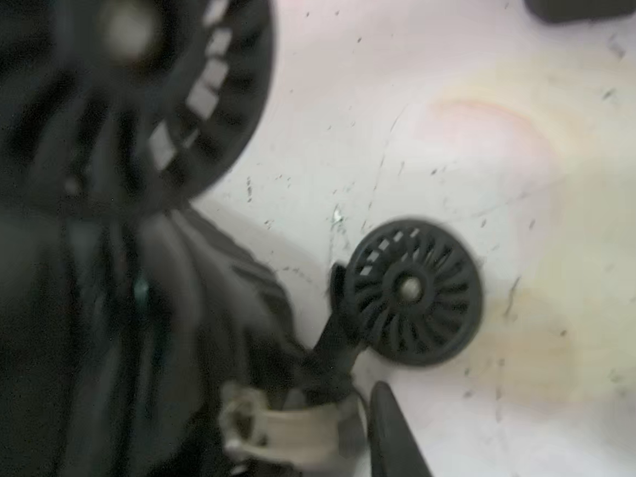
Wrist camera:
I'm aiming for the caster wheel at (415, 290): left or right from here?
That's right.
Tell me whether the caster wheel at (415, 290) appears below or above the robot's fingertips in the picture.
The caster wheel at (415, 290) appears above the robot's fingertips in the picture.
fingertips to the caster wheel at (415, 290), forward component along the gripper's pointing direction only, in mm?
Approximately 60 mm.
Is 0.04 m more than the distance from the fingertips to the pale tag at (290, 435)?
Yes.
